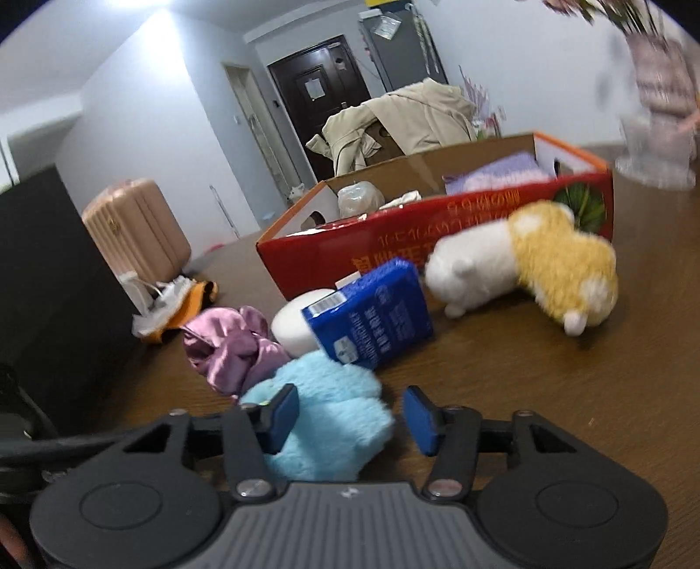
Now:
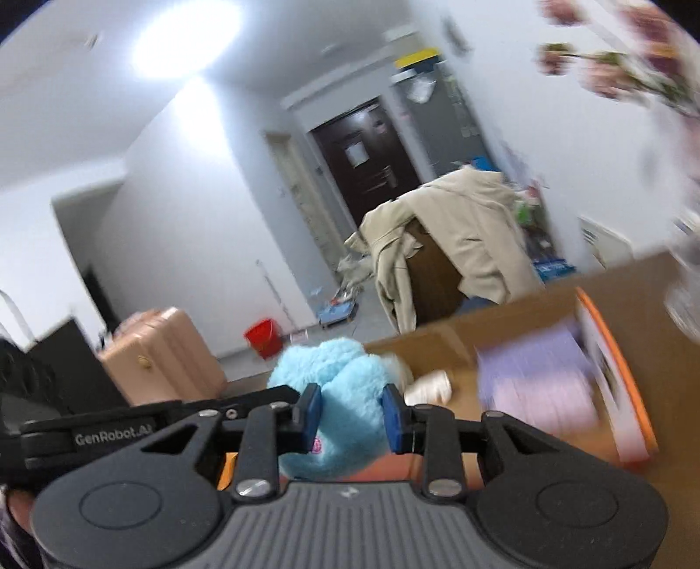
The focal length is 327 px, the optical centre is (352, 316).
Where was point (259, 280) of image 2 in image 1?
[212, 206]
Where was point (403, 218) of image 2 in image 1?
[365, 120]
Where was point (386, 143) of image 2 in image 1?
[344, 80]
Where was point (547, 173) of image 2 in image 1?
[506, 105]
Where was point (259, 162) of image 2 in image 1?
[217, 91]
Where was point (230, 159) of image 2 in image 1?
[190, 87]
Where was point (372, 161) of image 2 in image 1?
[329, 97]
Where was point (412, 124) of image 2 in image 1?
[374, 58]
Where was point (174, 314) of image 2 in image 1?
[146, 182]
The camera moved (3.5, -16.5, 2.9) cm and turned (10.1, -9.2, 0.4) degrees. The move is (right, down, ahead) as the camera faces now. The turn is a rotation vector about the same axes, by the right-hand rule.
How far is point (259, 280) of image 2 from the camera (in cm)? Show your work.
In image 1: (212, 206)
Lens distortion: too large to triangulate
Depth ≈ 291.5 cm
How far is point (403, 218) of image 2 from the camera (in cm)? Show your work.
In image 1: (365, 120)
Lens distortion: too large to triangulate
Depth ≈ 100.5 cm
